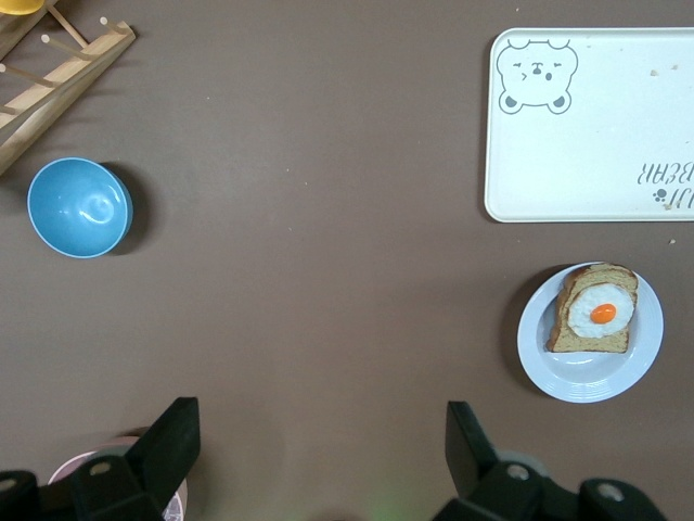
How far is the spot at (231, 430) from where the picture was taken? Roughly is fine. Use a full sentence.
Relative to the camera, the spot at (231, 430) sits at a depth of 676 mm.
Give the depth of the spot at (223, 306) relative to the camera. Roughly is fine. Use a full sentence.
Relative to the camera, the spot at (223, 306) sits at a depth of 642 mm.
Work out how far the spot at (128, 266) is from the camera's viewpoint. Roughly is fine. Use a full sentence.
The range from the camera to the spot at (128, 266) is 630 mm.
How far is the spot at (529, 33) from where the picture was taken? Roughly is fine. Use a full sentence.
From the viewpoint of this photo, the spot at (529, 33) is 583 mm away.
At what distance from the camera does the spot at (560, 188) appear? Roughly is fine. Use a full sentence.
The distance between the lens and the spot at (560, 188) is 620 mm.
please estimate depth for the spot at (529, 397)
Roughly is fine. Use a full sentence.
Relative to the camera, the spot at (529, 397) sits at a depth of 677 mm.
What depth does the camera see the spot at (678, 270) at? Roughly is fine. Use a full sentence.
The camera is separated from the spot at (678, 270) by 647 mm.
